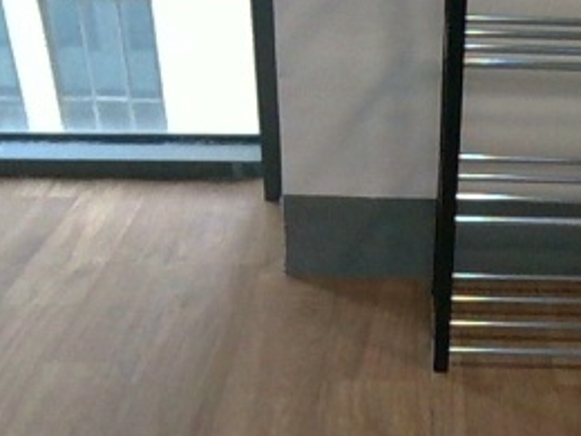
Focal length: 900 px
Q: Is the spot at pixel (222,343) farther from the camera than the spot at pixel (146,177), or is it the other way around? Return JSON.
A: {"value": "spot at pixel (146,177)"}
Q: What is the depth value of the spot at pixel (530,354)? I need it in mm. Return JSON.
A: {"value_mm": 963}
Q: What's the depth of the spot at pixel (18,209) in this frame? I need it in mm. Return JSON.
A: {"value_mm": 1499}
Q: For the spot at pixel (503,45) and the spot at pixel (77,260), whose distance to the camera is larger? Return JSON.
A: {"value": "spot at pixel (77,260)"}
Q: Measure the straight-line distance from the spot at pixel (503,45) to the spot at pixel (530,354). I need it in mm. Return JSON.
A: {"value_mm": 332}
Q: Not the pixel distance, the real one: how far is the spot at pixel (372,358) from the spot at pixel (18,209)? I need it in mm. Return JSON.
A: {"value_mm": 728}
